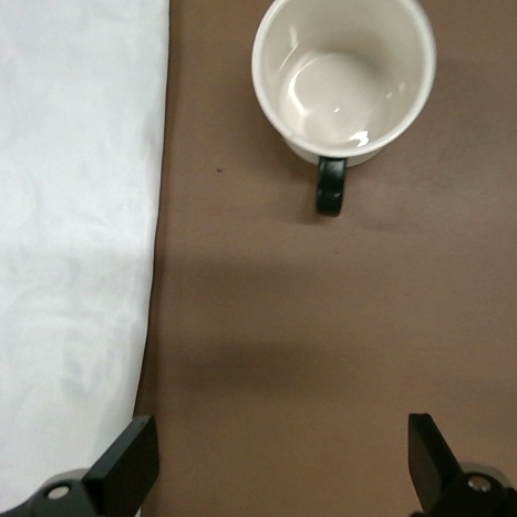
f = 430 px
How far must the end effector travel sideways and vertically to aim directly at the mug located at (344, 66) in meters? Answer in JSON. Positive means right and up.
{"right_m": 0.036, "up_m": 0.183}
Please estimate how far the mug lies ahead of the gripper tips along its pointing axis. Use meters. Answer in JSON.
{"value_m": 0.158}
